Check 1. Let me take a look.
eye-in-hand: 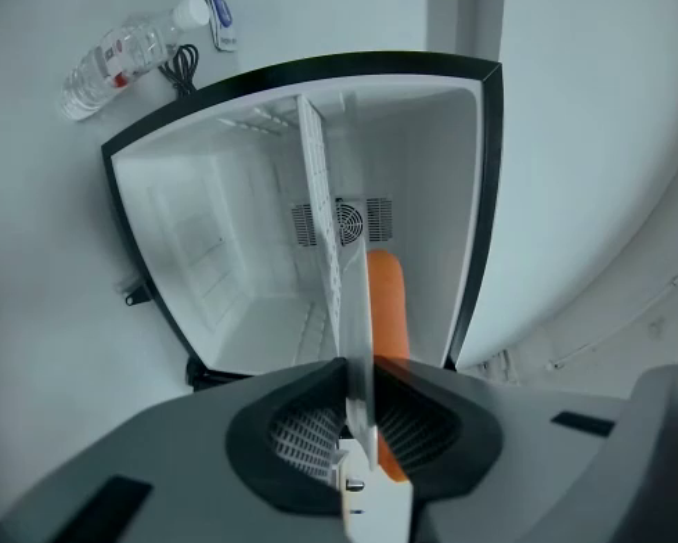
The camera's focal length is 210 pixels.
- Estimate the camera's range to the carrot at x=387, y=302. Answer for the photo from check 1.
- 138 mm
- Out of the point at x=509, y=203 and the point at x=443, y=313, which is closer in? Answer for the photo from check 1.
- The point at x=443, y=313
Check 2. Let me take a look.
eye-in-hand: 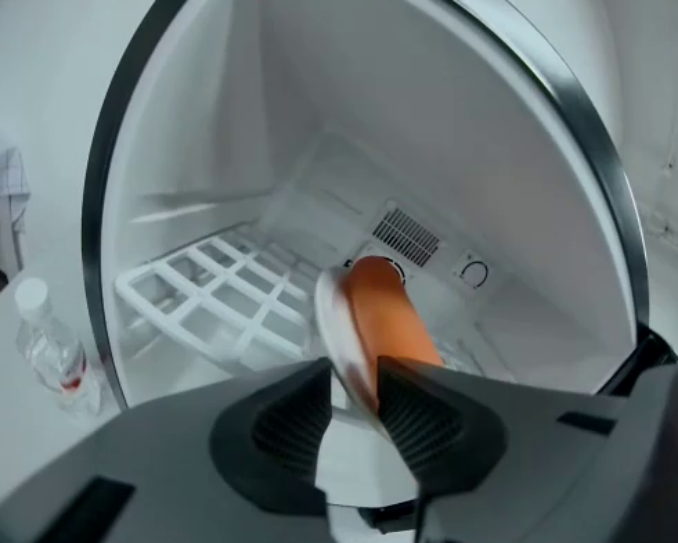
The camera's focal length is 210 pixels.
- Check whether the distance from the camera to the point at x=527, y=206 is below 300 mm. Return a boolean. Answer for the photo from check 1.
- False
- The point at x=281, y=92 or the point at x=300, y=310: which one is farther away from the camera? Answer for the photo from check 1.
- The point at x=300, y=310
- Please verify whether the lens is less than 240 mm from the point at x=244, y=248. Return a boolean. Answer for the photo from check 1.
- False
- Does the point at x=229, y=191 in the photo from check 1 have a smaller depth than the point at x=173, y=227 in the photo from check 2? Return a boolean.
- False
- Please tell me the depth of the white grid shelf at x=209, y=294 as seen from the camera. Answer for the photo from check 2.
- 116 mm
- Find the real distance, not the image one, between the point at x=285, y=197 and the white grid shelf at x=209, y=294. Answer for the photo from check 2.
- 176 mm
